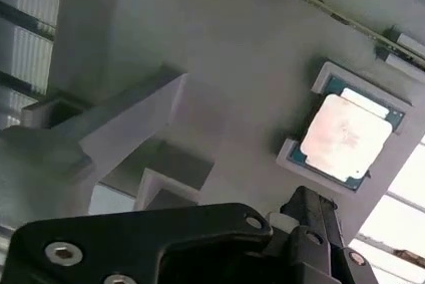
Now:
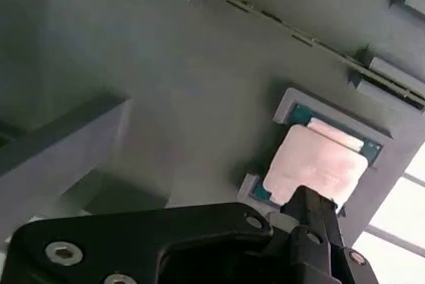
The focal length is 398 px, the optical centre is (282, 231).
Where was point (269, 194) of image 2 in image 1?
[305, 156]
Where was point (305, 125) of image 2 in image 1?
[339, 95]
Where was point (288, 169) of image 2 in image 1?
[322, 134]
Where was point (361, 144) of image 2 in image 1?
[386, 111]
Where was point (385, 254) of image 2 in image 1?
[402, 216]
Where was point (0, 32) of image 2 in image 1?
[77, 15]
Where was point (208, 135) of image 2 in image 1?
[252, 106]
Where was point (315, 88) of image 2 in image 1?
[347, 64]
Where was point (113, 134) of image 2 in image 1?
[171, 104]
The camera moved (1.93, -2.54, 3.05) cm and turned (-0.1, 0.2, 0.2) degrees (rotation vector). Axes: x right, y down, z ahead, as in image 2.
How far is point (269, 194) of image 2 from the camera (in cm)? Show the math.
Same point in image 1: (305, 156)
Lens distortion: small
Without the rotation = (305, 156) rotated by (0.1, -0.2, -0.2) degrees = (303, 155)
Parallax in y = 155 − 194 = -39 px
Pixels from centre = 155 − 231 = -76 px
Depth = (focal length × move down − pixels from centre × move ahead) / parallax = (398 × (-2.54) − (-76) × 3.05) / (-39) = (-1010.92 − (-231.8)) / (-39) = -779.12 / (-39) = 20.0 cm
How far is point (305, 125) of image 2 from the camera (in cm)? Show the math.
Same point in image 1: (339, 95)
Lens distortion: small
Without the rotation = (339, 95) rotated by (0.1, -0.2, -0.2) degrees = (337, 94)
Parallax in x = 337 − 305 = 32 px
Pixels from centre = 337 − 282 = 55 px
Depth = (focal length × move right − pixels from centre × move ahead) / parallax = (398 × 1.93 − 55 × 3.05) / 32 = (768.14 − 167.75) / 32 = 600.39 / 32 = 18.8 cm
